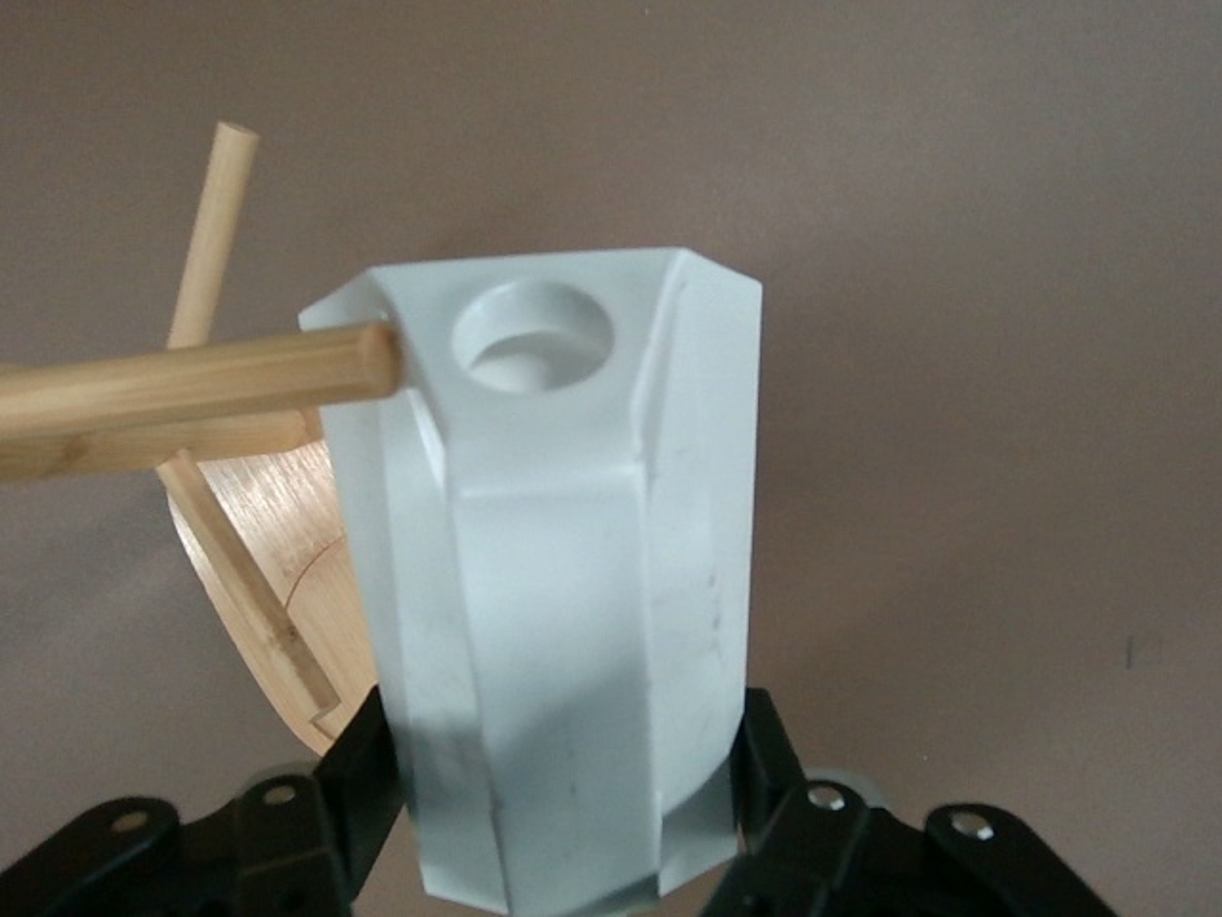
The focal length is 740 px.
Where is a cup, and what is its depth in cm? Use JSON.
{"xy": [558, 575], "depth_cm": 10.2}
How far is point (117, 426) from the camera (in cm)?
9.3
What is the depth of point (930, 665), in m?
0.42
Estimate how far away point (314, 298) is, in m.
0.36
